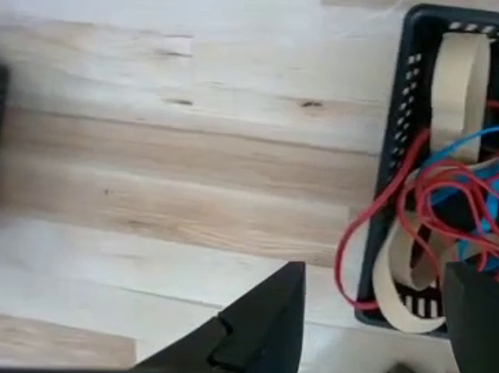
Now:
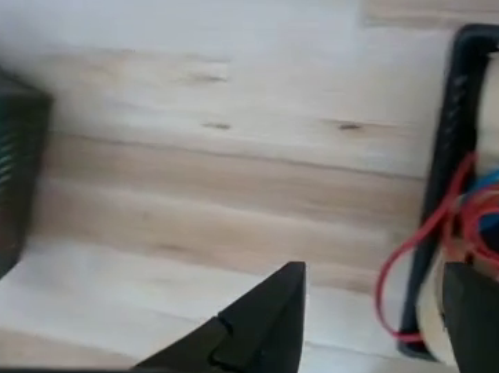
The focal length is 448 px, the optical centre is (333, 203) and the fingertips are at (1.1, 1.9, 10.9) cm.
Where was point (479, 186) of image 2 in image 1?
[431, 162]
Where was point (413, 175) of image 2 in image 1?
[368, 151]
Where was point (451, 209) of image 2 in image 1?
[405, 184]
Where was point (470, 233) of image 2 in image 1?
[423, 206]
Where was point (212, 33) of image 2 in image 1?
[174, 8]
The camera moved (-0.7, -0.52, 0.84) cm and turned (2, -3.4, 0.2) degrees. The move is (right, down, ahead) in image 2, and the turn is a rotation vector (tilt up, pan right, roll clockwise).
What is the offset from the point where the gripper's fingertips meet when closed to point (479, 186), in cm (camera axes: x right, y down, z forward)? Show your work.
Match in image 1: (431, 162)
Lens distortion: small
Corrected for the turn = (431, 162) rotated by (-2, 3.4, -0.2) degrees = (459, 177)
Shift in x = 459 - 479 = -20 px
Pixels from centre = 459 - 333 = 126 px
Depth = (focal length * move right - pixels from centre * move ahead) / shift = (448 * (-0.7) - 126 * 0.84) / (-20) = (-313.6 - 105.84) / (-20) = -419.44 / (-20) = 21.0 cm
Right of the camera = (x - centre x) * depth / focal length = (479 - 333) * 21.0 / 448 = 6.8 cm
Down from the camera = (y - centre y) * depth / focal length = (186 - 203) * 21.0 / 448 = -0.8 cm
Offset = (right, down, depth) - fingertips = (6.8, -0.8, 21.0) - (1.1, 1.9, 10.9) = (5.7, -2.7, 10.1) cm
Between the fingers? no
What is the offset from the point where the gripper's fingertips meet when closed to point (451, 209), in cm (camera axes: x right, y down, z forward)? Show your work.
Match in image 1: (405, 184)
Lens distortion: small
Corrected for the turn = (405, 184) rotated by (-2, 3.4, -0.2) degrees = (432, 199)
Shift in x = 432 - 451 = -19 px
Pixels from centre = 432 - 333 = 99 px
Depth = (focal length * move right - pixels from centre * move ahead) / shift = (448 * (-0.7) - 99 * 0.84) / (-19) = (-313.6 - 83.16) / (-19) = -396.76 / (-19) = 20.9 cm
Right of the camera = (x - centre x) * depth / focal length = (451 - 333) * 20.9 / 448 = 5.5 cm
Down from the camera = (y - centre y) * depth / focal length = (209 - 203) * 20.9 / 448 = 0.3 cm
Offset = (right, down, depth) - fingertips = (5.5, 0.3, 20.9) - (1.1, 1.9, 10.9) = (4.4, -1.6, 10.0) cm
Between the fingers? no
